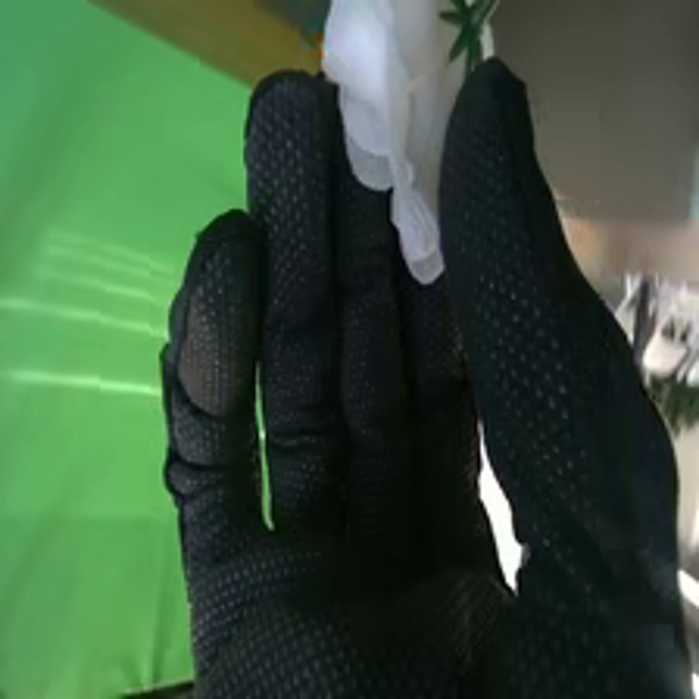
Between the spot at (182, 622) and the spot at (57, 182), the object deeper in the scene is the spot at (182, 622).
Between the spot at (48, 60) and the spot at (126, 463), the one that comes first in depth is the spot at (48, 60).
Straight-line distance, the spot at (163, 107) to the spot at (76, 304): 40 cm.
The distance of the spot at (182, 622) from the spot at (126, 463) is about 37 cm.
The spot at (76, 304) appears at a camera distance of 98 cm.
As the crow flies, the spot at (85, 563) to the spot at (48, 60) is 80 cm.
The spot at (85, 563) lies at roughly 106 cm from the camera.
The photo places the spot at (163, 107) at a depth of 101 cm.
